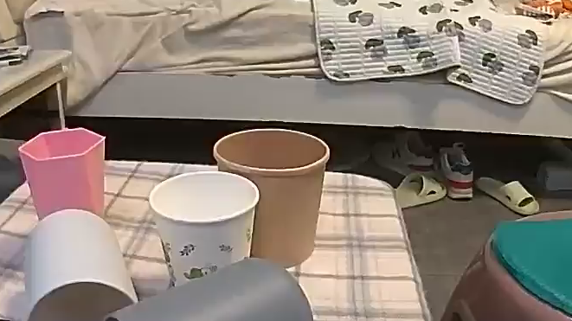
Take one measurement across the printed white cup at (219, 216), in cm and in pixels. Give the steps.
Real size ≈ 6.5 cm
Edges: (158, 235), (256, 205)
Apparent size = √((256 - 158)² + (235 - 205)²) = 102 px
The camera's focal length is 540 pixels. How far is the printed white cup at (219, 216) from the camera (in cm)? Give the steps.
Distance = focal length × real size / apparent size = 540 × 6.5 / 102 = 34.4 cm
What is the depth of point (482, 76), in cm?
138.8
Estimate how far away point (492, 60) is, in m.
1.371
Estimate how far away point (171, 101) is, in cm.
152.0
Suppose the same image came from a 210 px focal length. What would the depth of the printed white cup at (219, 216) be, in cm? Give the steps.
Distance = focal length × real size / apparent size = 210 × 6.5 / 102 = 13.4 cm
